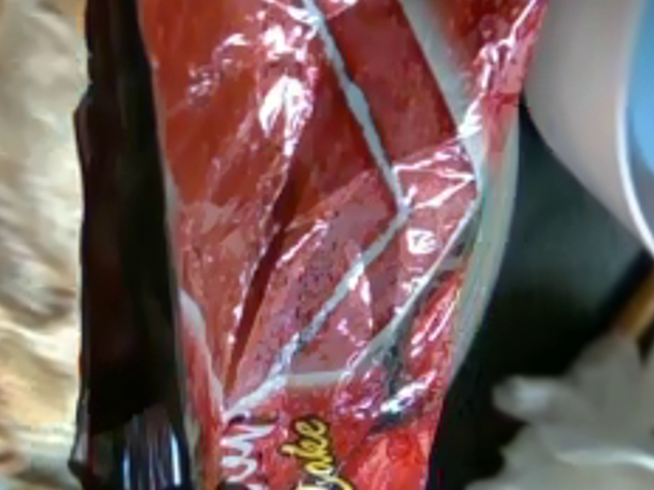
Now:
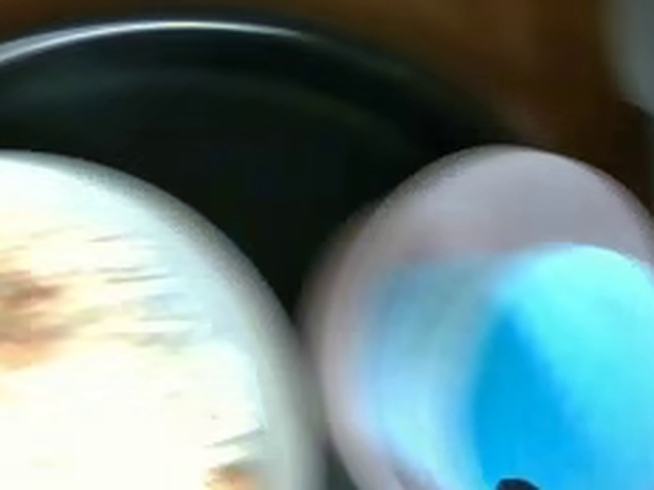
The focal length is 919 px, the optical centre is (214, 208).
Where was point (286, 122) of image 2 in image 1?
out of view
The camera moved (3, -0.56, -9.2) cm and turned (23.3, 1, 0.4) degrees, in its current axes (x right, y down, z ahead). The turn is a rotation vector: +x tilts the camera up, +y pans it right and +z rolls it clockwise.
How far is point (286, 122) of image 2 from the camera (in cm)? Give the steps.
In image 1: out of view, so can't triangulate
Depth by eye ≈ 29.2 cm
